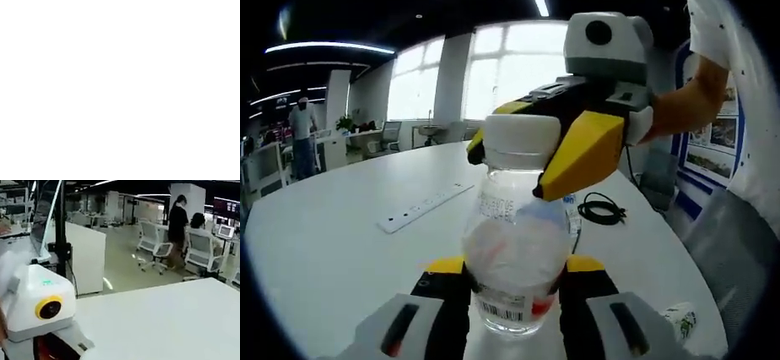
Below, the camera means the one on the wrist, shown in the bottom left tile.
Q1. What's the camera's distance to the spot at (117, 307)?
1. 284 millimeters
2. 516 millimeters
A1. 2

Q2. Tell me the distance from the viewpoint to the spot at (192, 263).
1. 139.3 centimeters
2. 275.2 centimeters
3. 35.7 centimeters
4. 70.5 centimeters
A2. 2

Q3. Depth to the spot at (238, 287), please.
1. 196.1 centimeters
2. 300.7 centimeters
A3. 1

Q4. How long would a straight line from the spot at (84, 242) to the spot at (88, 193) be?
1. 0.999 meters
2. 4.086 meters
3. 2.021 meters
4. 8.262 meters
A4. 2

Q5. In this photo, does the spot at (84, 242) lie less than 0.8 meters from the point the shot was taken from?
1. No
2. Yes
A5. 1

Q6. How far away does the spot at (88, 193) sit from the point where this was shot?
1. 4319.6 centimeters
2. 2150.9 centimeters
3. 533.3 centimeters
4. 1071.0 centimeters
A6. 3

